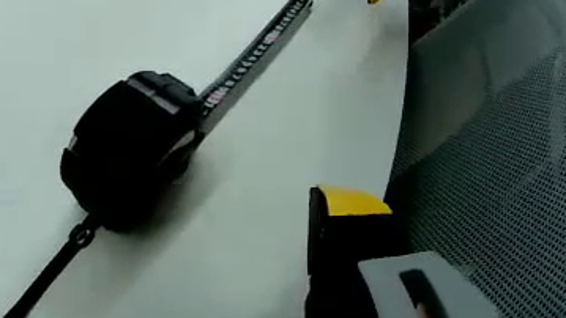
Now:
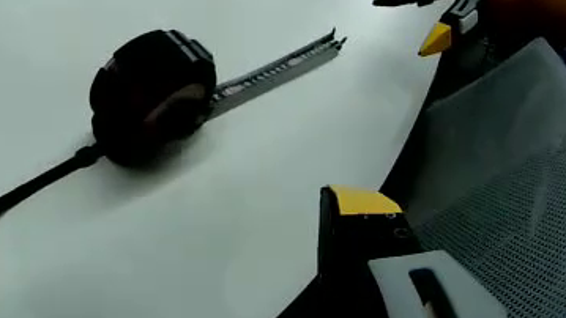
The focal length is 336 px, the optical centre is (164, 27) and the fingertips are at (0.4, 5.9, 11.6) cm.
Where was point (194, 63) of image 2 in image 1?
[177, 114]
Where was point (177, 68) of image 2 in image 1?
[157, 124]
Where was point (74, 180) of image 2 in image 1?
[78, 264]
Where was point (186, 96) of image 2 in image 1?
[177, 148]
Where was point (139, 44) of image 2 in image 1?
[102, 109]
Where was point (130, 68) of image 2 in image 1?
[100, 140]
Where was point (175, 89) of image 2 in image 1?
[165, 151]
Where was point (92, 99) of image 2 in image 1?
[66, 183]
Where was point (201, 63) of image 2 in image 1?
[184, 110]
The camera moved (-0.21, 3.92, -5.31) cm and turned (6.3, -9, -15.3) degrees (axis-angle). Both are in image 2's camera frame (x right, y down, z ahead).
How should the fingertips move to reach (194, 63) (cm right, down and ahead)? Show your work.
Match in image 1: (177, 114)
Lens distortion: small
With the camera's turn undone = (177, 114) rotated by (-6.3, 9, 15.3) degrees = (202, 163)
Shift in y = 163 - 63 = 100 px
Pixels from centre = 163 - 27 = 136 px
Depth = (focal length * move down - pixels from centre * move ahead) / shift = (336 * 3.92 - 136 * (-5.31)) / 100 = (1317.12 - (-722.16)) / 100 = 2039.28 / 100 = 20.4 cm
Right of the camera = (x - centre x) * depth / focal length = (194 - 164) * 20.4 / 336 = 1.8 cm
Down from the camera = (y - centre y) * depth / focal length = (63 - 27) * 20.4 / 336 = 2.2 cm
From the fingertips = (right, down, depth) - fingertips = (1.8, 2.2, 20.4) - (0.4, 5.9, 11.6) = (1.4, -3.7, 8.8) cm
Would the fingertips close on that exact spot? no
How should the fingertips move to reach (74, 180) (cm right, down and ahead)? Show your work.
Match in image 1: (78, 264)
Lens distortion: too large to triangulate
Depth ≈ 20.4 cm
Right of the camera ≈ -6.0 cm
Down from the camera ≈ 10.3 cm
From the fingertips = (right, down, depth) - fingertips = (-6.0, 10.3, 20.4) - (0.4, 5.9, 11.6) = (-6.4, 4.4, 8.8) cm
Would the fingertips close on that exact spot? no
